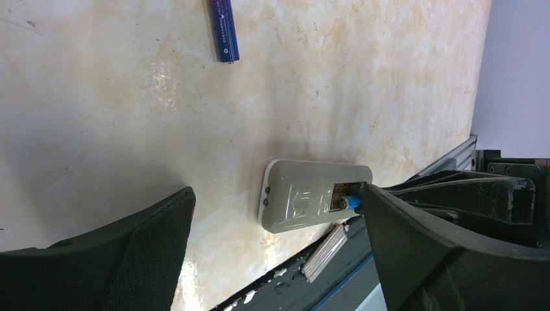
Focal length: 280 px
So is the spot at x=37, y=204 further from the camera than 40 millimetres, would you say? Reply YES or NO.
YES
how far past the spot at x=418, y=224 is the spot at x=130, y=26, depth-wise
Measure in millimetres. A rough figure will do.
24
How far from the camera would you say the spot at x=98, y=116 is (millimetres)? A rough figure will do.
116
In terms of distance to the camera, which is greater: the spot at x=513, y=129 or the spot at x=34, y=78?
spot at x=513, y=129
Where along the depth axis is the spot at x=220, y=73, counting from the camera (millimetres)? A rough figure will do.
153
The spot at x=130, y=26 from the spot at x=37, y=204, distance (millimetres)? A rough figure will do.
80
